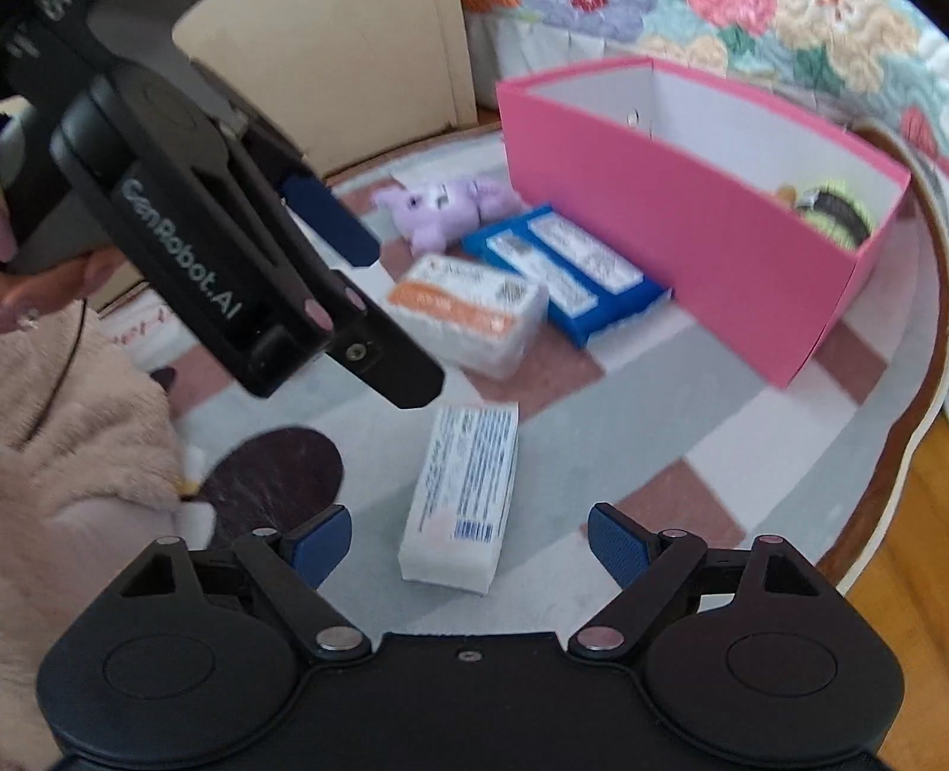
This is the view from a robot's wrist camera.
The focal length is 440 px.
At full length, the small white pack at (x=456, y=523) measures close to 0.086 m.
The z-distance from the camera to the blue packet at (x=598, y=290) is 0.263 m.
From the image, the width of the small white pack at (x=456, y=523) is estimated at 0.042 m.
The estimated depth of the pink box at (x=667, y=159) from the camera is 0.196 m.
